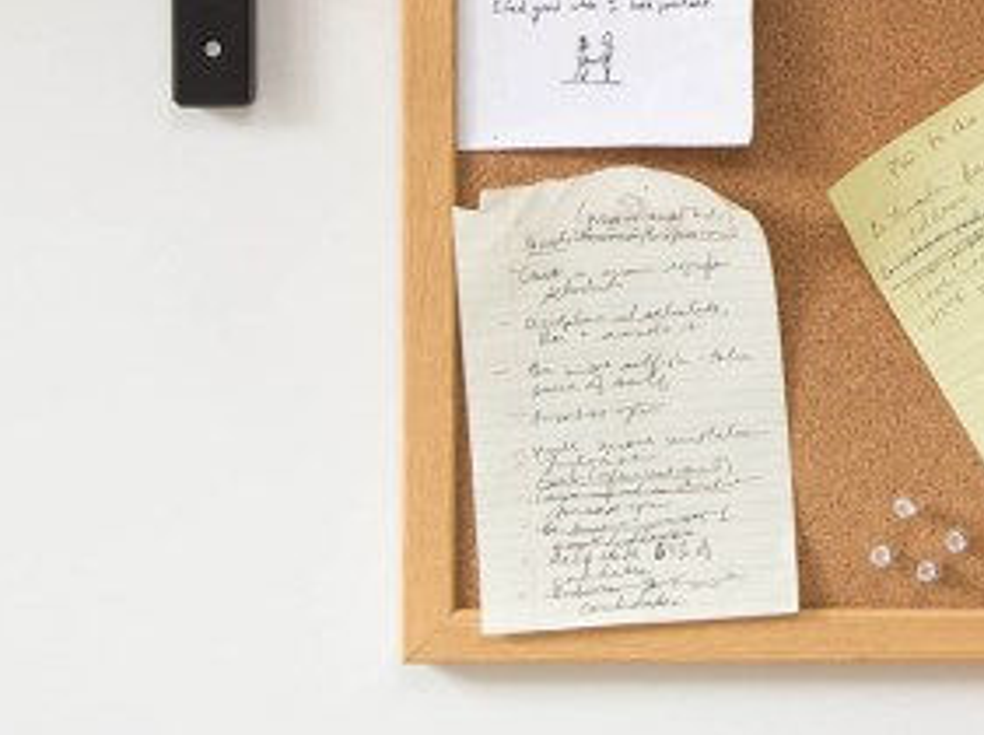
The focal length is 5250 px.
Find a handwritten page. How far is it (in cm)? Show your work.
Position in the image: (625, 404)
Endpoints: (593, 169), (649, 621)
Size in pixels = sqrt((649 - 593)**2 + (621 - 169)**2) = 455 px
Real size ~ 17.9 cm
Distance from the camera = focal length * real size / size in pixels = 5250 * 17.9 / 455 = 206.5 cm
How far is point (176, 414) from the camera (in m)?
2.079
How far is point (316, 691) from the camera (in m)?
2.080
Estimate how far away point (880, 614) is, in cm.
206.7
